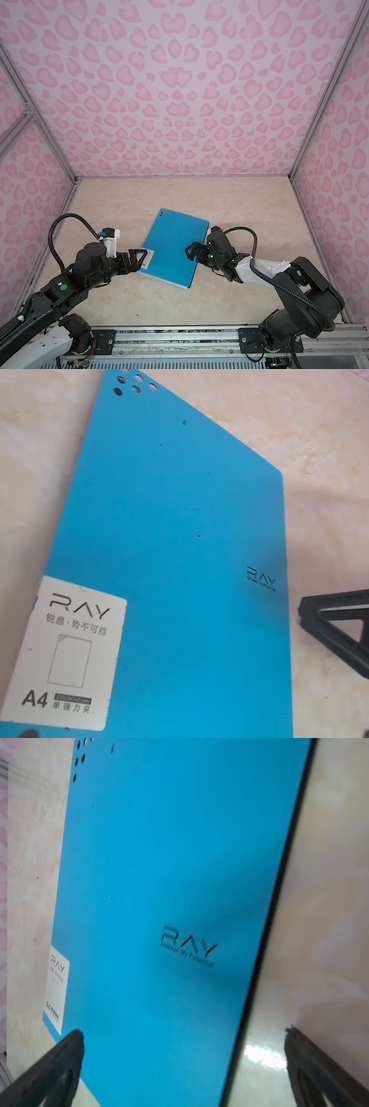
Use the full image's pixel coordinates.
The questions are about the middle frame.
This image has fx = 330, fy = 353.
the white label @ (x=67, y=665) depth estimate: 20 centimetres
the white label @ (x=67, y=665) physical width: 6 centimetres
